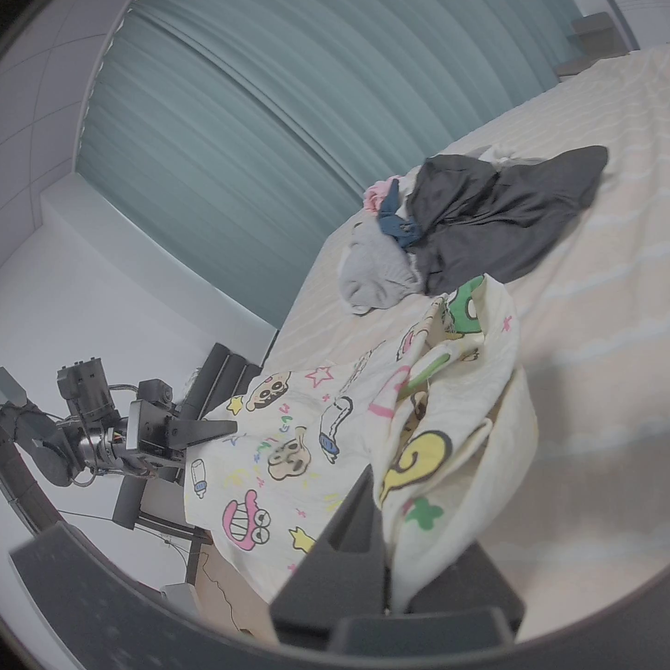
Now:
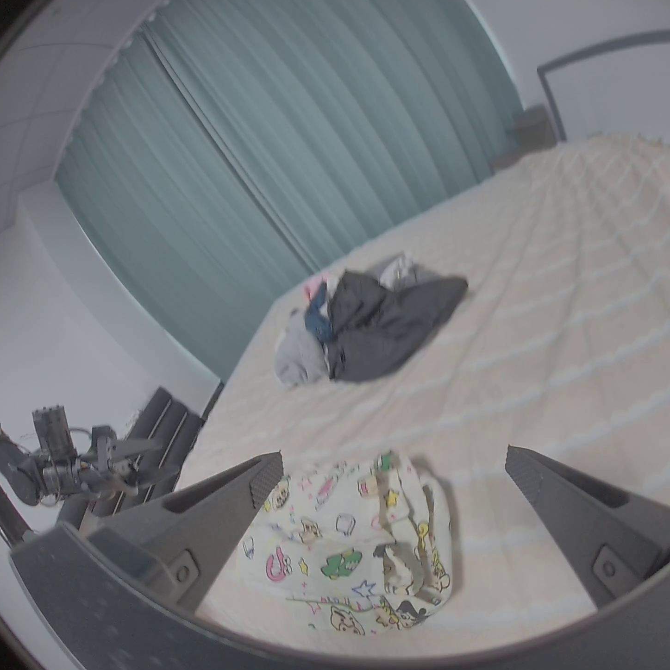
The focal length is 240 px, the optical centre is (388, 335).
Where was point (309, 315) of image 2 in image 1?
[382, 218]
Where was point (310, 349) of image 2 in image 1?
[391, 257]
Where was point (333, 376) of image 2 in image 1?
[427, 290]
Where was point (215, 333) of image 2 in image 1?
[267, 283]
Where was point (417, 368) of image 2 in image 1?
[568, 263]
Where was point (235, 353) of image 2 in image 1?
[290, 302]
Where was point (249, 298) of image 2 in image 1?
[298, 241]
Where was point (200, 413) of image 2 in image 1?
[259, 364]
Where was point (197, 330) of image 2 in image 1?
[249, 283]
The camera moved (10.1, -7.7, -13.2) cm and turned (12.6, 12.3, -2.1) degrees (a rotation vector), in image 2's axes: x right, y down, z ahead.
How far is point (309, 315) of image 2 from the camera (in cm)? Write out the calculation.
Match in image 1: (382, 218)
Lens distortion: too large to triangulate
Estimated depth ≈ 59.0 cm
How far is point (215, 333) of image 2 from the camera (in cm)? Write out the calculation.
Match in image 1: (267, 283)
Lens distortion: too large to triangulate
Estimated depth ≈ 190.9 cm
